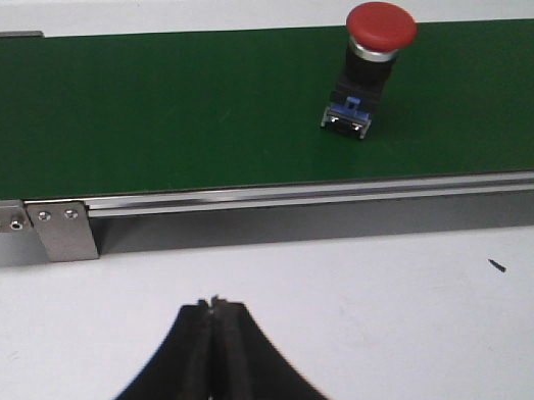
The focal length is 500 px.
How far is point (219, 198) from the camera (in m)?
0.31
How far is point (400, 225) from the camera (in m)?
0.38
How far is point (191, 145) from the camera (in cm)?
32.3
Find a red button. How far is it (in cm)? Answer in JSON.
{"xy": [379, 26], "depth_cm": 27.7}
